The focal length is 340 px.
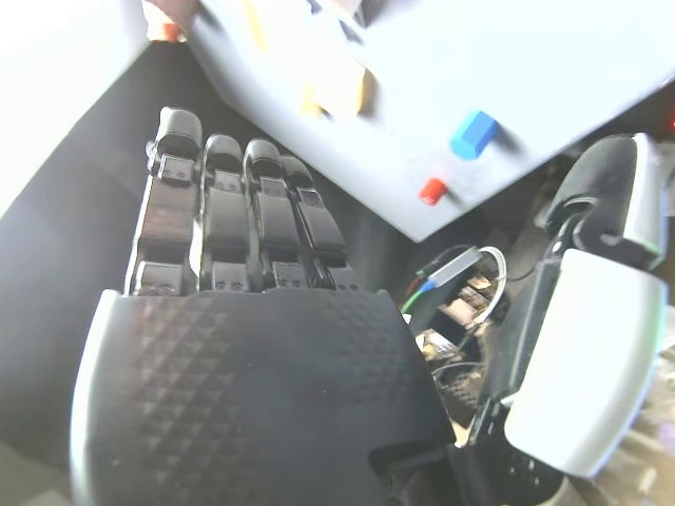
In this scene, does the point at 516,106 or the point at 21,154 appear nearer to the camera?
the point at 516,106

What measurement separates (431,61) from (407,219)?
48.2 cm

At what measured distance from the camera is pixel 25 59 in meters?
0.462

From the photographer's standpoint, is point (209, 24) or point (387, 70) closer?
point (387, 70)

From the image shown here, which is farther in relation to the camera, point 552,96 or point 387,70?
point 387,70

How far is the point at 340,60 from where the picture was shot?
399 mm

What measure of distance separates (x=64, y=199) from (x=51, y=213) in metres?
0.036

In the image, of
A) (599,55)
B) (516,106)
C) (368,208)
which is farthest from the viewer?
(368,208)

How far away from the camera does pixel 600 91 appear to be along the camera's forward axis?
0.244 m

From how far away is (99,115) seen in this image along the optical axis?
1.999 ft

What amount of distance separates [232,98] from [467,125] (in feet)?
2.123

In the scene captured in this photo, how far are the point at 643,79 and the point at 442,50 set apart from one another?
16.1cm

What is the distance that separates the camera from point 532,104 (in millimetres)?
295

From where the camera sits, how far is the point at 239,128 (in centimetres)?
85.0

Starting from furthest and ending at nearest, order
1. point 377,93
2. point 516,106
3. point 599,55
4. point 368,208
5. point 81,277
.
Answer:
point 368,208, point 81,277, point 377,93, point 516,106, point 599,55

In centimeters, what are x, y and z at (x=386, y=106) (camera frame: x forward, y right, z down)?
(44.0, 6.2, -21.8)

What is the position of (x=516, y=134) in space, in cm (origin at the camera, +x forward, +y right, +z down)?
(33.9, 18.2, -14.1)

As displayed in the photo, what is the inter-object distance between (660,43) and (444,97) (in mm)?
191

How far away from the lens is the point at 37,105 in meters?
0.515

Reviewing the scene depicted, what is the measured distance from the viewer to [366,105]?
1.530 feet

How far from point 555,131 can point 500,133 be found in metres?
0.058

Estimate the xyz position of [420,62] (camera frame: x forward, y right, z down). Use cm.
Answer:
(33.4, 8.2, -21.2)

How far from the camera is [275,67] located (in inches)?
20.49
